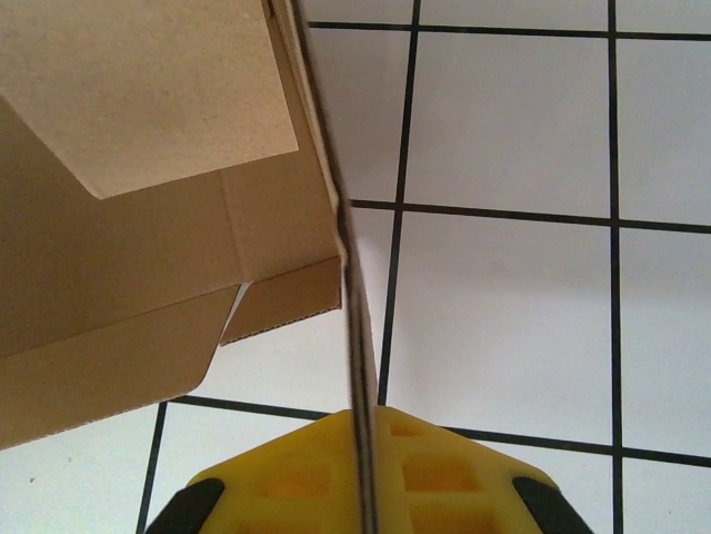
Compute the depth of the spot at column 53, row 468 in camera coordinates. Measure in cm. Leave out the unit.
20
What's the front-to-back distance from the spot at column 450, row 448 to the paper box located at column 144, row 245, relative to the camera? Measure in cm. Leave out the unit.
13
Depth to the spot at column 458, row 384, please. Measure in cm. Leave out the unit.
19
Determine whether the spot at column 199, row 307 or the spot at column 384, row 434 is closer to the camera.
spot at column 384, row 434
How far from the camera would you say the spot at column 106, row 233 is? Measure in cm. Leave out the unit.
21
